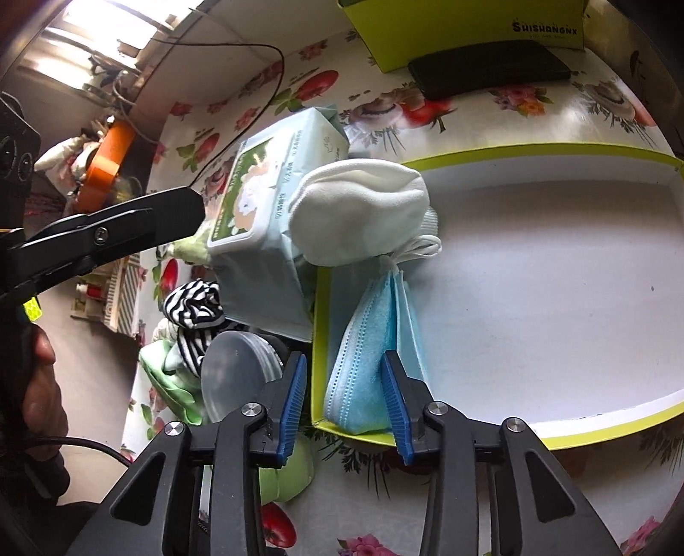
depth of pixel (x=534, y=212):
4.9 in.
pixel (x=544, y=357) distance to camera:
4.3 in.
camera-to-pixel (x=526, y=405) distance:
4.2 in.
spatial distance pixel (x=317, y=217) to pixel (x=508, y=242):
4.4 in.
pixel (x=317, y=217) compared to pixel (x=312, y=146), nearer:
Pixel (x=317, y=217).
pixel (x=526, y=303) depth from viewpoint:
4.7 in.
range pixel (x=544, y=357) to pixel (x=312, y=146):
7.6 in.
